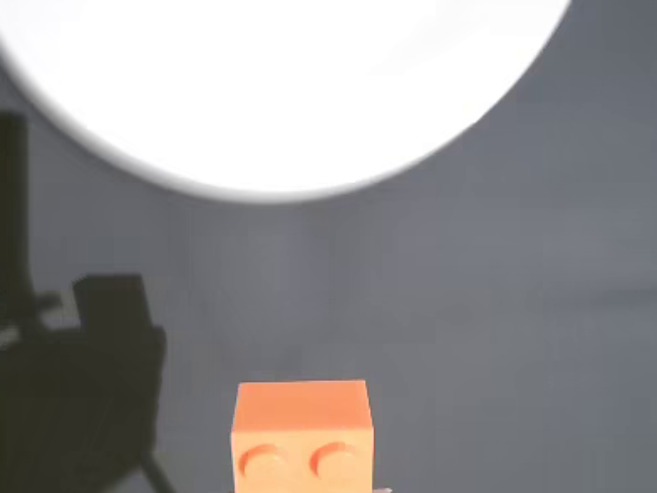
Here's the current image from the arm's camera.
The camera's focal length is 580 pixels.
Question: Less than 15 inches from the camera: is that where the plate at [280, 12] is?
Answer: Yep

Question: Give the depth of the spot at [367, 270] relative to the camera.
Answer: 7.8 inches

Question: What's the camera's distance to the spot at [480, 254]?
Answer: 7.9 inches

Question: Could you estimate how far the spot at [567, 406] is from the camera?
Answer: 7.8 inches

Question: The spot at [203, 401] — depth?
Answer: 7.5 inches

